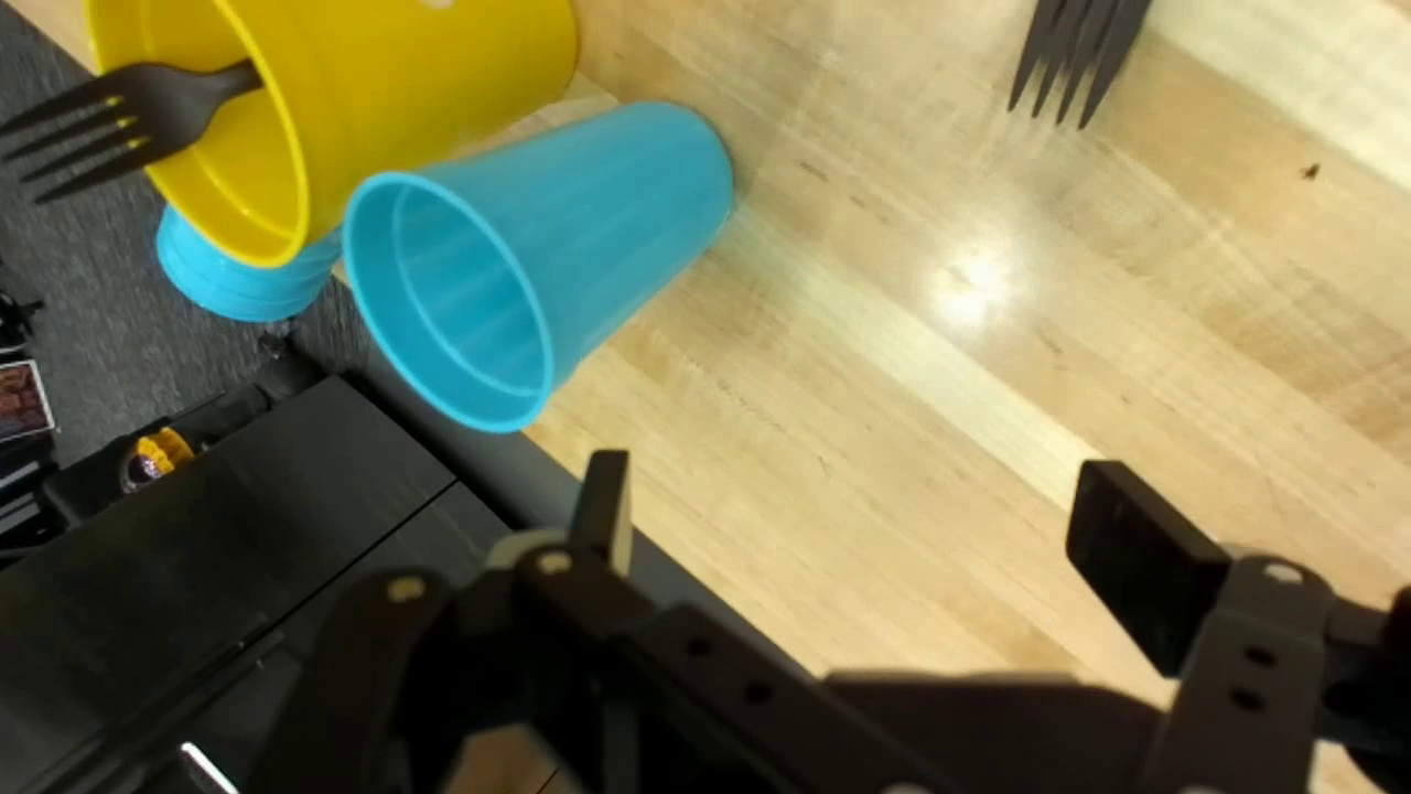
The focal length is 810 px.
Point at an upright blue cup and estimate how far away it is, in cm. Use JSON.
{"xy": [607, 221], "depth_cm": 22.2}
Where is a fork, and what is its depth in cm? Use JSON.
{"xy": [164, 105], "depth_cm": 23.7}
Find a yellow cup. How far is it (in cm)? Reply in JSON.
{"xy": [441, 82], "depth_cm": 23.9}
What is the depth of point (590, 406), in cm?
39.6
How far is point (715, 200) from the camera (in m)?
0.273
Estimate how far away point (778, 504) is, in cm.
36.2
